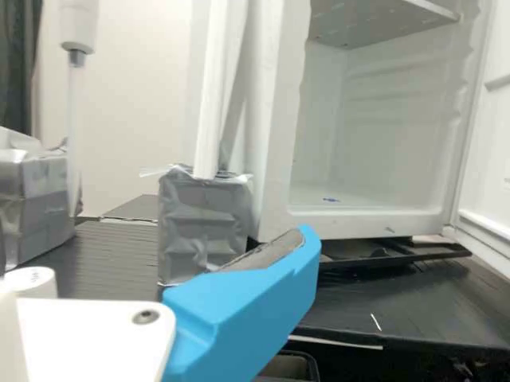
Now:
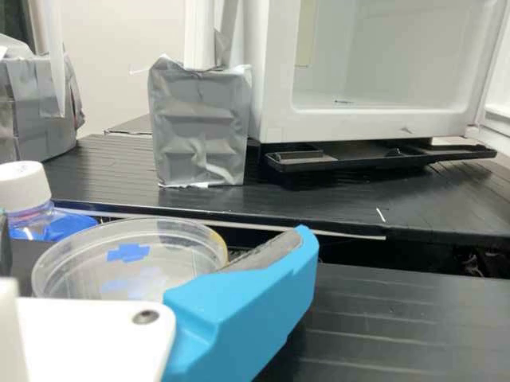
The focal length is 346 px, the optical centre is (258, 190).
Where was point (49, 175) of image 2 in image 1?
hidden
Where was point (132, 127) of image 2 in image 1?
[127, 213]
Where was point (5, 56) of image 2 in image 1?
[24, 158]
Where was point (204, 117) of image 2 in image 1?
[208, 220]
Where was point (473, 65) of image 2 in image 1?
[444, 173]
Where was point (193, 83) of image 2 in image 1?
[200, 190]
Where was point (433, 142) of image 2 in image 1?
[413, 239]
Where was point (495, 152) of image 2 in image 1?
[470, 252]
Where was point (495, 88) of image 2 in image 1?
[465, 195]
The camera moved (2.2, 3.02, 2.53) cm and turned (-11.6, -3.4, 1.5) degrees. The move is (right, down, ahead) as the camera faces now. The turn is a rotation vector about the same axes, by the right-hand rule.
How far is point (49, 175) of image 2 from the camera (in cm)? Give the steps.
Same point in image 1: hidden, so can't triangulate
Estimated depth ~ 37.7 cm
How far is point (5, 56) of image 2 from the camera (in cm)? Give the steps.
Same point in image 1: (24, 158)
Lens distortion: small
With the camera's turn undone = (24, 158) rotated by (11.6, 3.4, -1.5) degrees = (43, 94)
Disparity in x = 43 - 5 = 38 px
Pixels from centre = 43 - 258 = -215 px
Depth = (focal length * move right - pixels from centre * move ahead) / disparity = (346 * 2.2 - (-215) * 2.53) / 38 = (761.2 - (-543.95)) / 38 = 1305.15 / 38 = 34.3 cm
